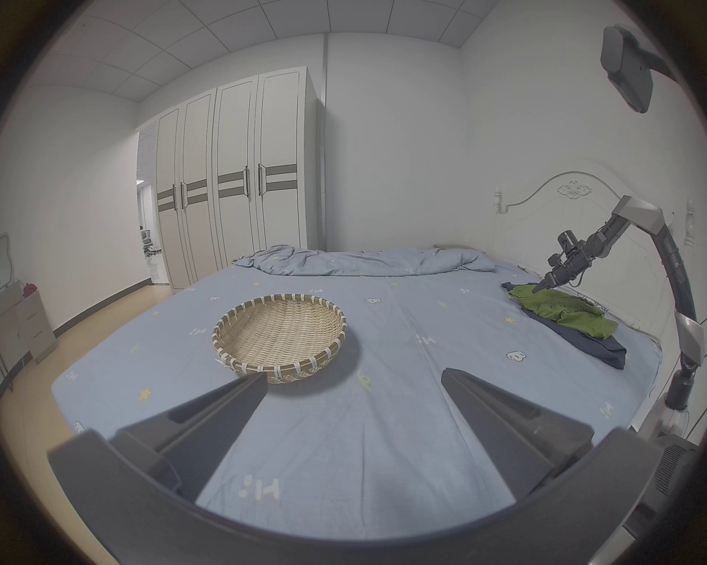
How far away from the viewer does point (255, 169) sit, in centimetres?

119.5

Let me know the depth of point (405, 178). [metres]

1.676

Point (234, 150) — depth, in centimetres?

113.1

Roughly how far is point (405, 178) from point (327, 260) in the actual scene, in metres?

1.295

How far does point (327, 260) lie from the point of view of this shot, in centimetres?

99.6

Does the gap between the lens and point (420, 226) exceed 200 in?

No.

